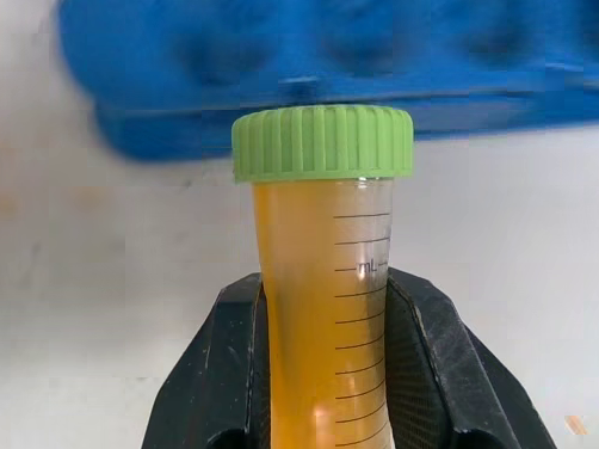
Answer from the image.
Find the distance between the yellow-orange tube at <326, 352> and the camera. Maybe 8.2 centimeters.
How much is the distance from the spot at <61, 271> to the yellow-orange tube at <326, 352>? My estimate is 9.3 centimeters.
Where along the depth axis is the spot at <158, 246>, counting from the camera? Somewhere near 14.3 centimeters.
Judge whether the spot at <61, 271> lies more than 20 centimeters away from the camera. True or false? false
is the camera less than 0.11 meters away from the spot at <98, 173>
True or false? false
